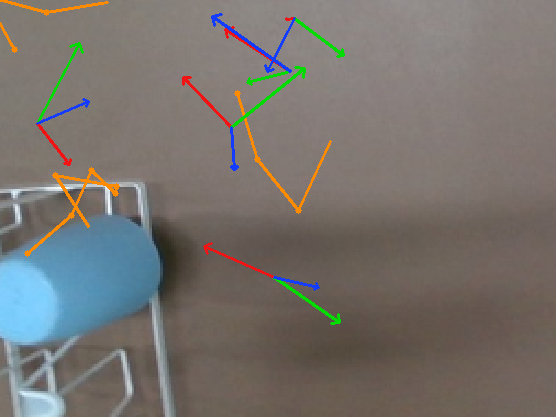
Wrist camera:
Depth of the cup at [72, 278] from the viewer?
About 45.0 cm from the camera.
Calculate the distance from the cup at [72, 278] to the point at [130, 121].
The distance is about 16.1 cm.
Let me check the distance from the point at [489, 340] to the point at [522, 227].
About 10.3 cm apart.
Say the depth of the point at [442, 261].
Around 53.7 cm.
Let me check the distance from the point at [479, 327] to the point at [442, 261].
The distance is about 6.7 cm.
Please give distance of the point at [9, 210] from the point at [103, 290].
Estimated: 16.3 cm.
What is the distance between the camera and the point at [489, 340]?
Estimated at 54.2 cm.
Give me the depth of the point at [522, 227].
The point at [522, 227] sits about 52.1 cm away.
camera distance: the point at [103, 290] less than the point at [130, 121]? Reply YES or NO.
YES
